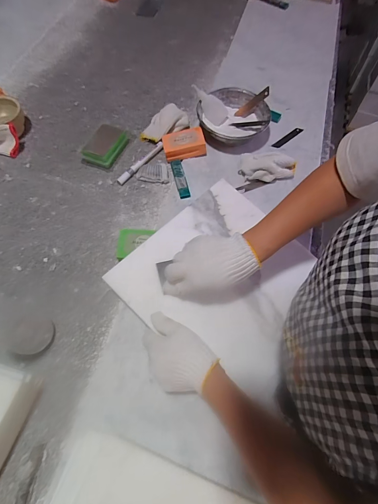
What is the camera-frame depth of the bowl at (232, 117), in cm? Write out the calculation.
Opposite edges: (197, 113), (270, 113)
Real size parallel to the image plane ≈ 17.4 cm
Apparent size = 270 − 197 = 73 px
Focal length ≈ 270 px
Depth = focal length × real size / apparent size = 270 × 17.4 / 73 = 64.4 cm
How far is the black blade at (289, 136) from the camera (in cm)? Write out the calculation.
Opposite edges: (274, 147), (301, 128)
Real size parallel to the image plane ≈ 8.1 cm
Apparent size = √((301 − 274)² + (147 − 128)²) = 33 px
Depth = focal length × real size / apparent size = 270 × 8.1 / 33 = 66.3 cm
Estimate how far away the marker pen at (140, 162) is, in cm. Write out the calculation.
Opposite edges: (118, 183), (162, 143)
Real size parallel to the image plane ≈ 13.5 cm
Apparent size = √((162 − 118)² + (183 − 143)²) = 59 px
Depth = focal length × real size / apparent size = 270 × 13.5 / 59 = 61.8 cm
